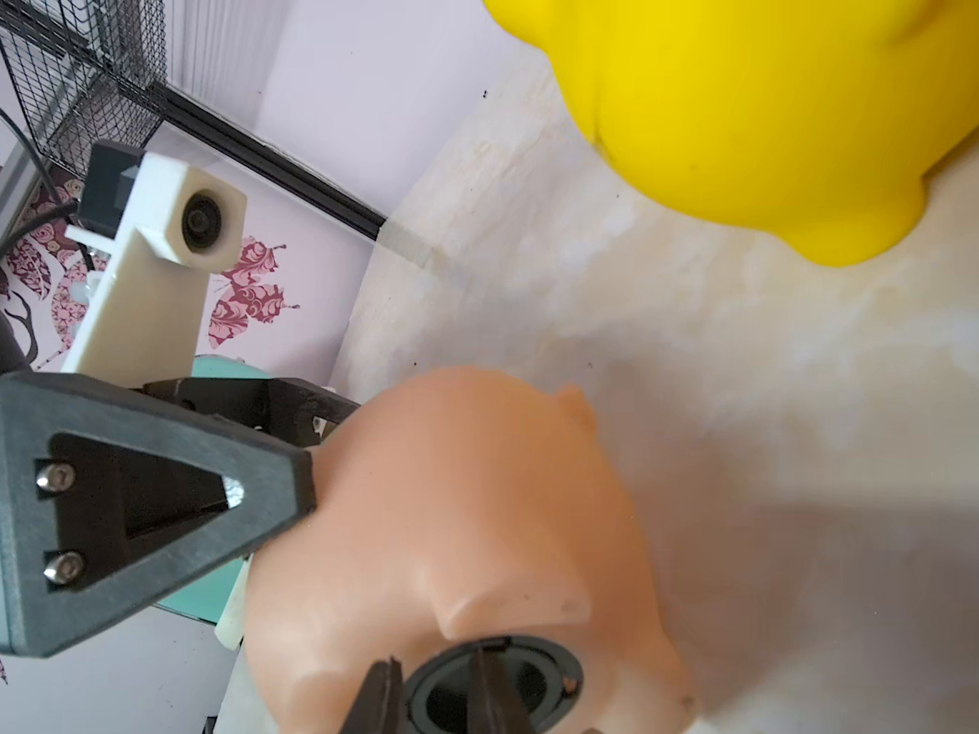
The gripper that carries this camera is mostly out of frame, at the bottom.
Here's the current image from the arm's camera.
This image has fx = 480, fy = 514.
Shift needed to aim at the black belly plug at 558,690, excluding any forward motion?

2.6cm right and 0.7cm down should do it.

